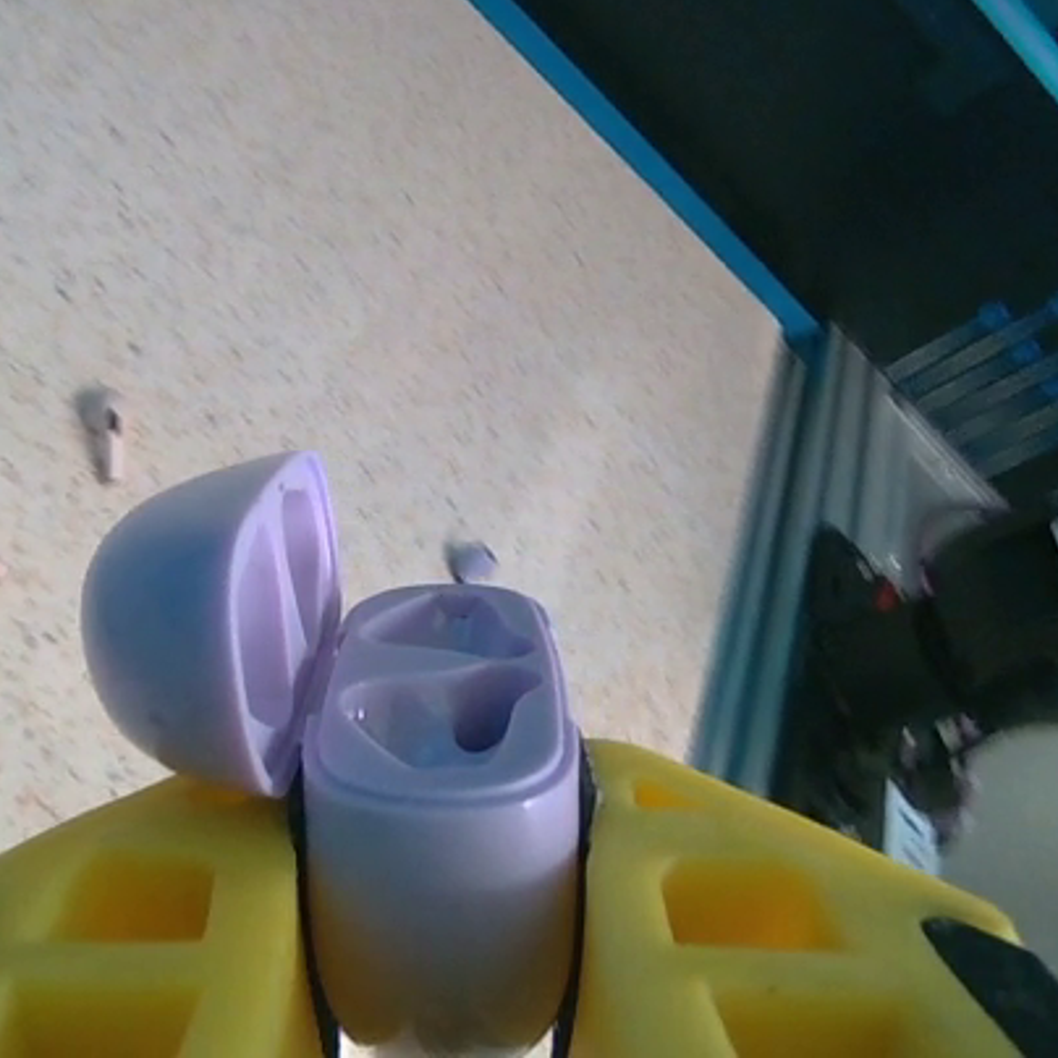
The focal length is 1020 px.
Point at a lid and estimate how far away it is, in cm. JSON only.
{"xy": [213, 585], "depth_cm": 7.4}
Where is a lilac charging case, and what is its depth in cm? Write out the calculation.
Location: (417, 705)
Edges: (192, 483), (565, 982)
Span in pixels = sqrt((565 - 192)^2 + (982 - 483)^2) = 623 px
True span ≈ 4.9 cm
Depth = focal length * true span / span in pixels = 1020 * 4.9 / 623 = 8.0 cm
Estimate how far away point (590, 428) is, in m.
0.514
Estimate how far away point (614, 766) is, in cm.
8.4
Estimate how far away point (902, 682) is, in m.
0.485
